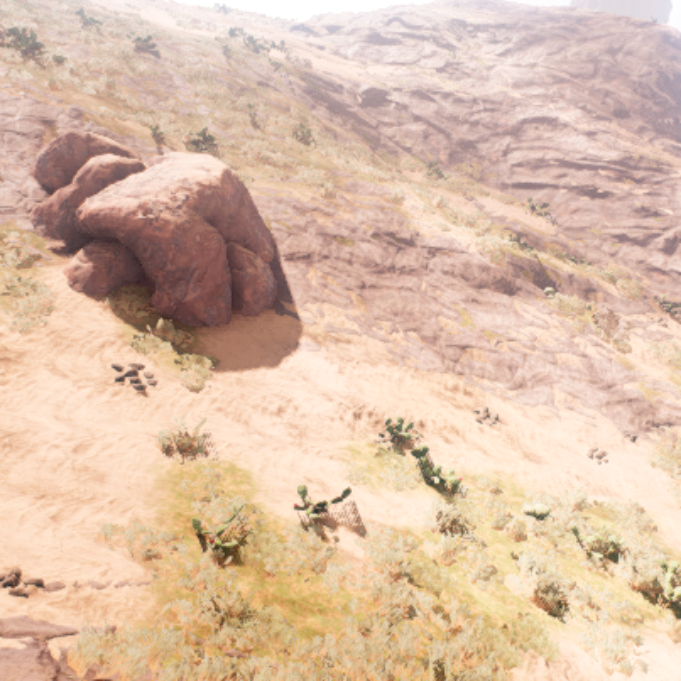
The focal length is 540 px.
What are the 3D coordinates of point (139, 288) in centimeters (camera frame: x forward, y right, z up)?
(1110, -381, 102)

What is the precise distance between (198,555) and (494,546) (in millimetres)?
4096

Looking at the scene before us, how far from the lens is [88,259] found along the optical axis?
11016 mm

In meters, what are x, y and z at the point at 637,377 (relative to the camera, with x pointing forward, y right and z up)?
(14.30, 8.42, -1.04)

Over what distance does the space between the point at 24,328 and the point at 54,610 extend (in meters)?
6.19

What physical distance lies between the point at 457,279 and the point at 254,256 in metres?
5.79

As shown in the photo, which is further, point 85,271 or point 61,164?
point 61,164

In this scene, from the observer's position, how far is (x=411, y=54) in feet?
106

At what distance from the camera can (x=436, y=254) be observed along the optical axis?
15.1m

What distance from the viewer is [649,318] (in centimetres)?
1711

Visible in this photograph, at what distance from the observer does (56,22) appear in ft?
62.3

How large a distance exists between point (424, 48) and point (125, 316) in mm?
30402

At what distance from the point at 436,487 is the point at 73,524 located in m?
5.08

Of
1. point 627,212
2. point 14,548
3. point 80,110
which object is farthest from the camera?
point 627,212

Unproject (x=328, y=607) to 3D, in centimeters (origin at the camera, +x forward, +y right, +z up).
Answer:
(542, -9, -264)

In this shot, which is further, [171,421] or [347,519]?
[171,421]

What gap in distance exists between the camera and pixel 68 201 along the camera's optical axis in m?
11.7

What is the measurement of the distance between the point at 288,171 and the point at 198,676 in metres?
14.6

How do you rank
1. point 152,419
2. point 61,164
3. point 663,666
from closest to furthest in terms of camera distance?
point 663,666 → point 152,419 → point 61,164

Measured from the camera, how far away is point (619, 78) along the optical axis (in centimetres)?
3267

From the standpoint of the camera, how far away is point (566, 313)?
15.6 meters

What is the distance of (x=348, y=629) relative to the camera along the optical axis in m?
5.05

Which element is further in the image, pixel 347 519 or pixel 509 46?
pixel 509 46
